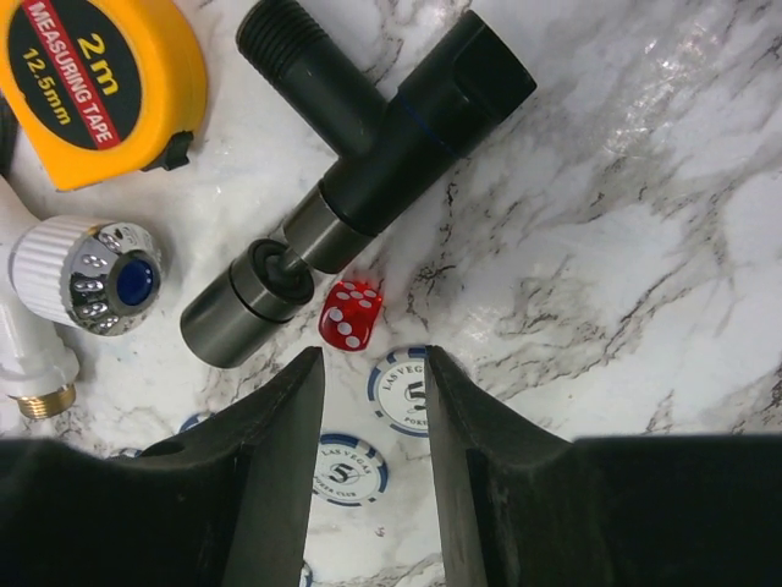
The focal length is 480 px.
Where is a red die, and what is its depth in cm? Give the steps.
Location: (351, 311)
Endpoints: (338, 347), (361, 282)
Size in pixels = sqrt((361 - 338)^2 + (347 - 282)^2) = 69 px
Actual size: about 2.3 cm
Depth = focal length * actual size / size in pixels = 480 * 2.3 / 69 = 16.0 cm
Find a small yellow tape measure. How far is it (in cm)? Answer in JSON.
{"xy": [104, 76], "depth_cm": 13.0}
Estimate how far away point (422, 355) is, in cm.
17.2
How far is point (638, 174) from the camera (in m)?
0.136
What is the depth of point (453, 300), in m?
0.164
